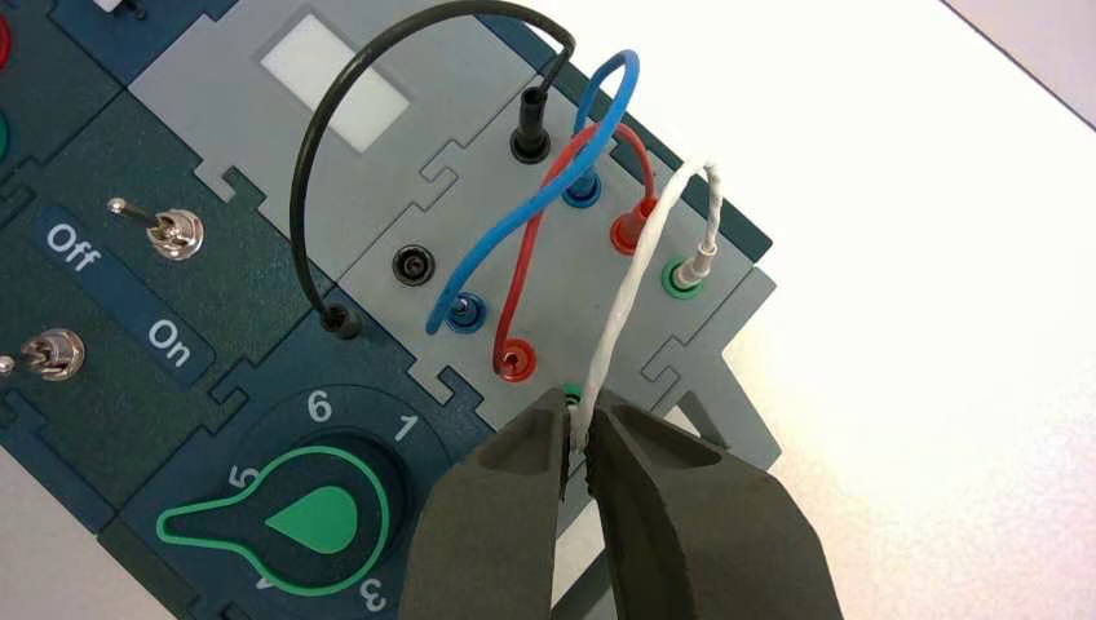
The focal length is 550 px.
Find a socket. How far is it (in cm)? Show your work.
Pixel: (415, 265)
Opposite edges: (392, 265), (434, 265)
Span in pixels = 434 − 392 = 42 px
Real span ≈ 1.4 cm
Distance from the camera = focal length × real span ÷ span in pixels = 550 × 1.4 ÷ 42 = 18.3 cm
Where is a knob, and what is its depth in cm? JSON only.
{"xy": [291, 521], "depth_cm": 15.3}
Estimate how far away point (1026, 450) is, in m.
0.271
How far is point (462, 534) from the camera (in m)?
0.071
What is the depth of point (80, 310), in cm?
17.7
